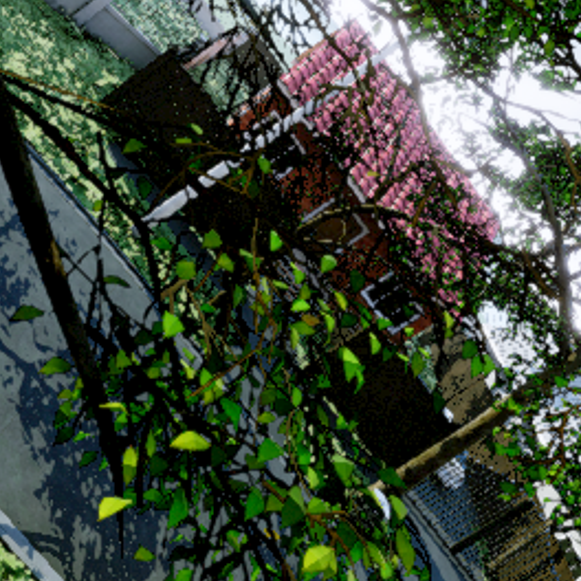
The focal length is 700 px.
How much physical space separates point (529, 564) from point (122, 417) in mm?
23993

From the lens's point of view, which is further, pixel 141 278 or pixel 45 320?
pixel 141 278

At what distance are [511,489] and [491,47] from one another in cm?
1172

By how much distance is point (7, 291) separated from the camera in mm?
11050

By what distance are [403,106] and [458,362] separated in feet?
50.9

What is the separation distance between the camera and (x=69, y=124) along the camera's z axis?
16053 mm

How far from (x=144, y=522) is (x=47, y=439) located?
1971 millimetres

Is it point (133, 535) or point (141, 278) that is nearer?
point (133, 535)

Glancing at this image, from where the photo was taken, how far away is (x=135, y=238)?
15613mm

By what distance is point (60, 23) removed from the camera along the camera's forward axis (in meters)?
19.0

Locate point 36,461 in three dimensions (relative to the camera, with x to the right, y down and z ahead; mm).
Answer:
(-3226, 2020, 9820)

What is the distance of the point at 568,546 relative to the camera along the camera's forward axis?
26.9 metres

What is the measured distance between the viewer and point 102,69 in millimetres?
19805

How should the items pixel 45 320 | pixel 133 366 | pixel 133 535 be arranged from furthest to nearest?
pixel 45 320, pixel 133 535, pixel 133 366

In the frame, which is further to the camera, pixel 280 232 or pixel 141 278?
pixel 141 278

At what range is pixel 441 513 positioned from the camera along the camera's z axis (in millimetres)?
22127

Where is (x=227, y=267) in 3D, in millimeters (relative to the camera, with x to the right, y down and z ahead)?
(-228, -113, 2654)

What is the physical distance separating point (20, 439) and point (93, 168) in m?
7.84

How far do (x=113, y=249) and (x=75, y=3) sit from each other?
30.1 ft

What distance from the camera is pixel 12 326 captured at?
35.2 feet

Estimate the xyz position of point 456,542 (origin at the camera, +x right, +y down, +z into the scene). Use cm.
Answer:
(495, 705, 2250)

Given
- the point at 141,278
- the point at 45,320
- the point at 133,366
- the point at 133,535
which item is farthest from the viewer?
the point at 141,278

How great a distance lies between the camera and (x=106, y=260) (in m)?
14.3
